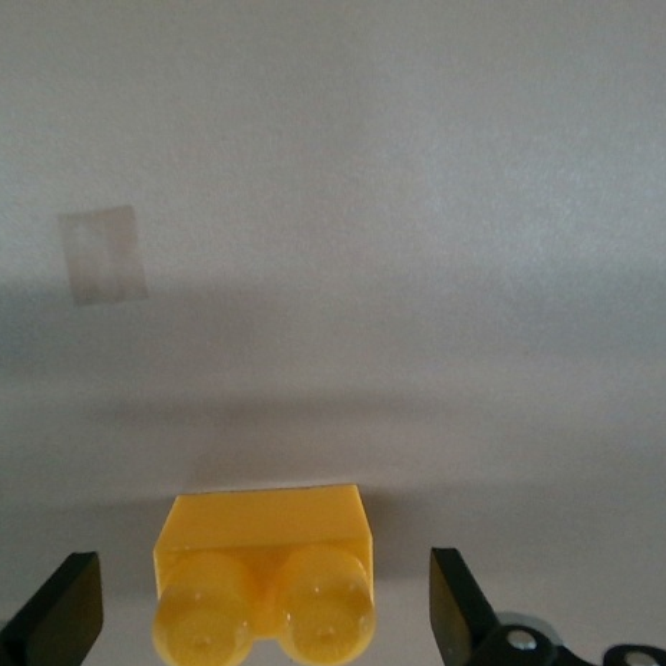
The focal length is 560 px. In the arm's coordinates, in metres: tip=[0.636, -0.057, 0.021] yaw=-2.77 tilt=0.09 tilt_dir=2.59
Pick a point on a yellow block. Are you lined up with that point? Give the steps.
Yellow block: pixel (266, 576)
Spot straight below the gripper: (268, 561)
Gap right in the picture: about -0.001 m
Gap up in the picture: about -0.003 m
Picture right, in the arm's axes = (cos(yaw), sin(yaw)) = (cos(-2.77), sin(-2.77)) = (-0.932, -0.363)
Picture up, in the arm's axes = (-sin(yaw), cos(yaw)) = (0.363, -0.932)
Move = gap right * picture right + gap up * picture up = -0.001 * (-0.932, -0.363) + (-0.003) * (0.363, -0.932) = (0.000, 0.003) m
New position = tip + move = (0.636, -0.057) + (0.000, 0.003) = (0.636, -0.054) m
Length of the move = sqrt(0.000^2 + 0.003^2) = 0.003 m
Lined up (within 0.02 m)? 0.003 < 0.02, so yes
